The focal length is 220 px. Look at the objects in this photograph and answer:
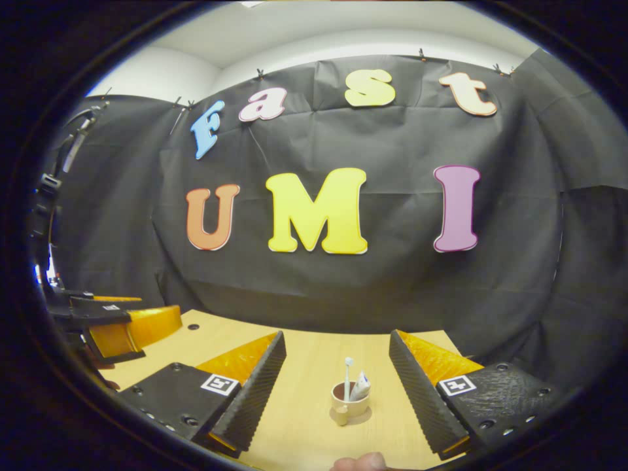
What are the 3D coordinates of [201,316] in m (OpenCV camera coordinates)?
(-0.499, 0.384, 0.744)

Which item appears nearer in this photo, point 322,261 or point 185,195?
point 322,261

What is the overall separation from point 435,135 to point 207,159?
0.938 m

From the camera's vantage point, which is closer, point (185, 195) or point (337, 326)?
point (337, 326)

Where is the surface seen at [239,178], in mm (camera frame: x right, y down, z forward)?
(-299, -251, 763)

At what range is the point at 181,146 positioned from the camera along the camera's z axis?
0.881 m

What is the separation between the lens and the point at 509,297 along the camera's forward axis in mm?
467

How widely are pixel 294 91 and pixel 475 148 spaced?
77.0 cm

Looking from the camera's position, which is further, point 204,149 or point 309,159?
point 204,149

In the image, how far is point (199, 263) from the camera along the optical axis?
0.792 metres

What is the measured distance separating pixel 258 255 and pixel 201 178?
495 millimetres

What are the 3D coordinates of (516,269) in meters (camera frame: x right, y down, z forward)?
(0.692, 0.131, 0.458)

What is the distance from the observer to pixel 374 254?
61.2 cm

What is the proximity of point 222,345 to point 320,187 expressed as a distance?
0.679 meters

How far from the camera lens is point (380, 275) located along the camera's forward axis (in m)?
0.609

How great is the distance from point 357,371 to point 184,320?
28.05 inches

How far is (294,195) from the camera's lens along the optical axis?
688 mm

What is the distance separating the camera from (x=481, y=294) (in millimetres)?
515

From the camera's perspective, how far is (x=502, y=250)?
480 mm

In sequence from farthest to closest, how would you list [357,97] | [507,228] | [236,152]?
[236,152] > [357,97] > [507,228]

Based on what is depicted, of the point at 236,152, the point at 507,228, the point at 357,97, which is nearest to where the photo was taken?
the point at 507,228

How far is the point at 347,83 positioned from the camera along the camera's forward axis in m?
0.637

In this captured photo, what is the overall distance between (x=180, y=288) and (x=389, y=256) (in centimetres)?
96.2
